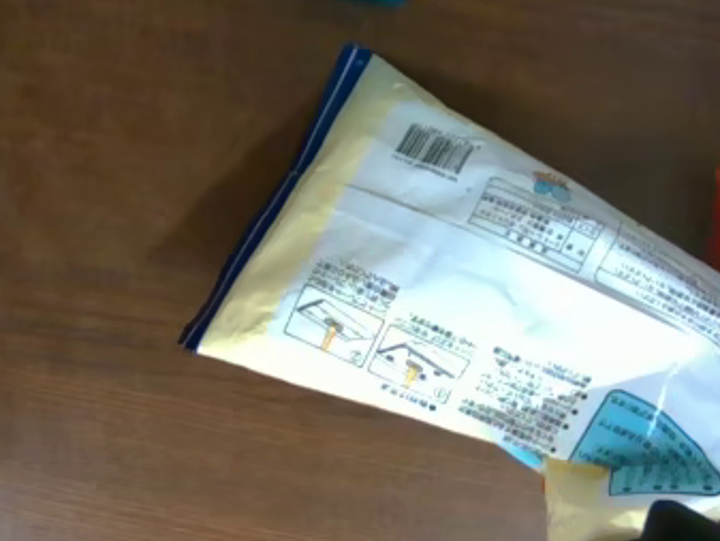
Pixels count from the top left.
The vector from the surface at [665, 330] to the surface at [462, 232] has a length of 7 centimetres.
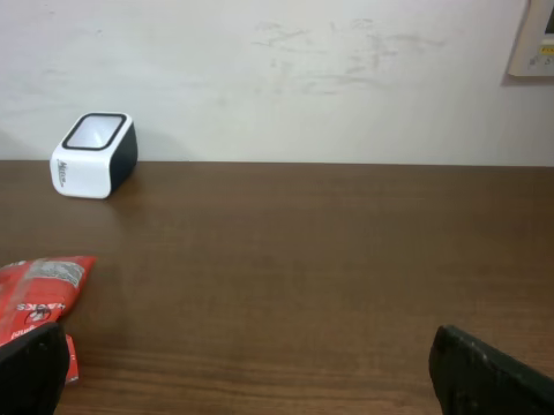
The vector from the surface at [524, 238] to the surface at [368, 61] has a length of 30 centimetres.
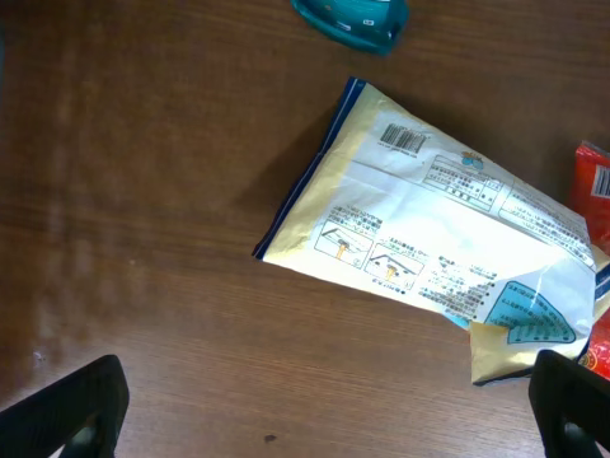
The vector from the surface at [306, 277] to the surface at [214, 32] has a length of 18 centimetres.
